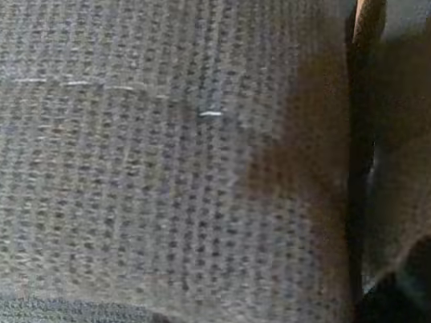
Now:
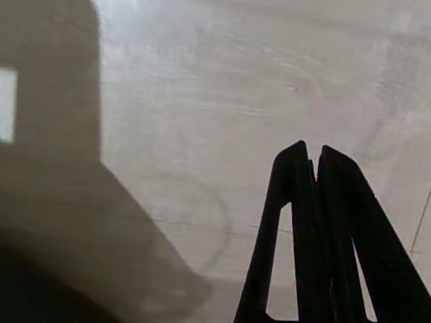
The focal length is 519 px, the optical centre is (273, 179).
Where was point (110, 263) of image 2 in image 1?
out of view
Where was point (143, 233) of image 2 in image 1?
out of view
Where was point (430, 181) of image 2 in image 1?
out of view
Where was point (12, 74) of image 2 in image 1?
out of view
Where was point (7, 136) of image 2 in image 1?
out of view
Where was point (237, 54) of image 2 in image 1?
out of view
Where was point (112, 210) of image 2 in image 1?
out of view
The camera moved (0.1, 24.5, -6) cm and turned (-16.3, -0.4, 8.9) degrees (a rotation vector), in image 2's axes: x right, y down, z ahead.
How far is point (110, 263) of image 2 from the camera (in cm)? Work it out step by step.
In image 1: out of view, so can't triangulate
Depth by eye ~ 48.2 cm
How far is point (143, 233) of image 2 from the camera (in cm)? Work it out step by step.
In image 1: out of view, so can't triangulate
Depth by eye ~ 47.0 cm
